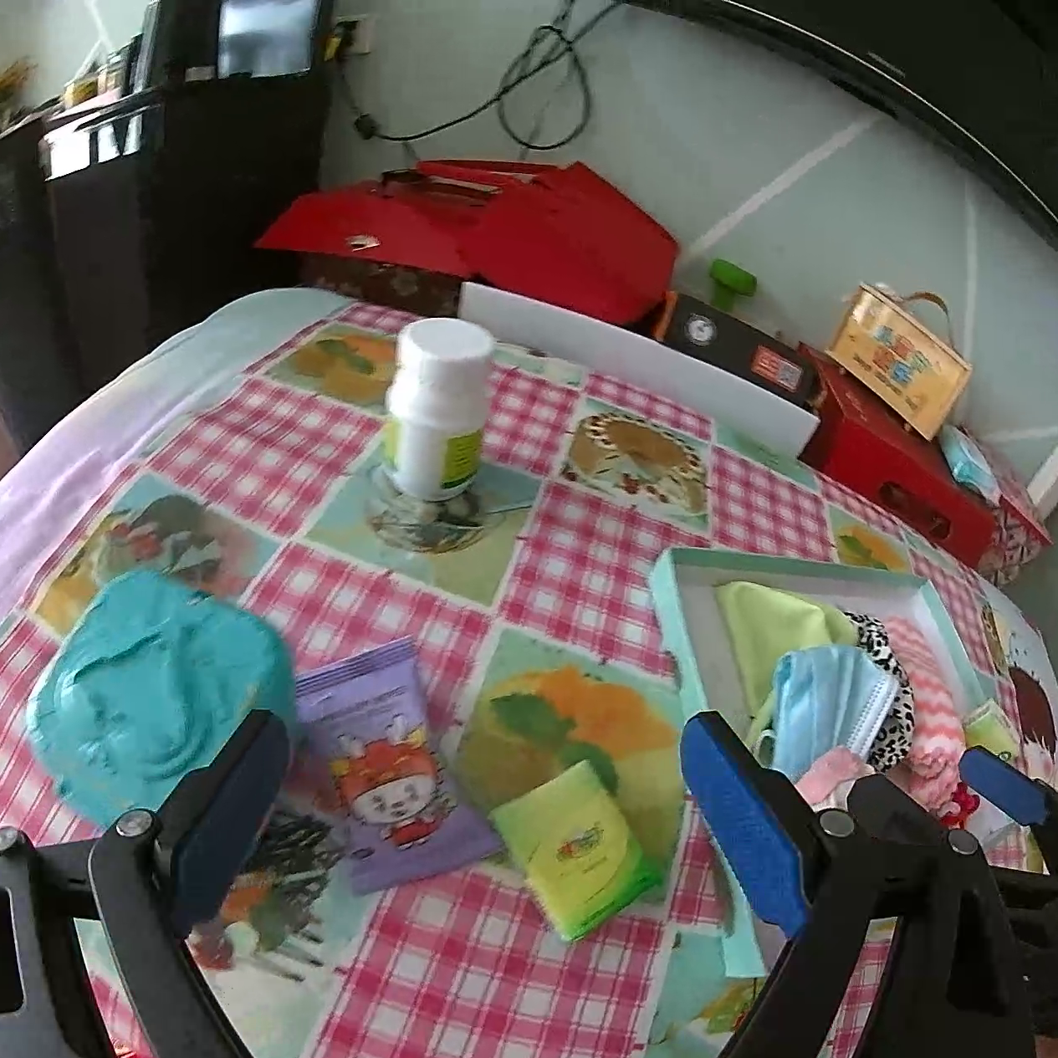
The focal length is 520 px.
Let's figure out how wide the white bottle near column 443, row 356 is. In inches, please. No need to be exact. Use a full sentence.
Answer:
The width of the white bottle near column 443, row 356 is 2 inches.
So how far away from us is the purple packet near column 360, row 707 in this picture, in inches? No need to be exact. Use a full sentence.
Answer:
The z-distance from the camera to the purple packet near column 360, row 707 is 8 inches.
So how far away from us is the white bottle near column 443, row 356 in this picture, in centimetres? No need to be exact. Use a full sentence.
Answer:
From the viewpoint of this photo, the white bottle near column 443, row 356 is 24 centimetres away.
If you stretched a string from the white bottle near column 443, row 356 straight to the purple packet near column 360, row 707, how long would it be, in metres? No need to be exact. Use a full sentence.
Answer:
The straight-line distance between the white bottle near column 443, row 356 and the purple packet near column 360, row 707 is 0.17 metres.
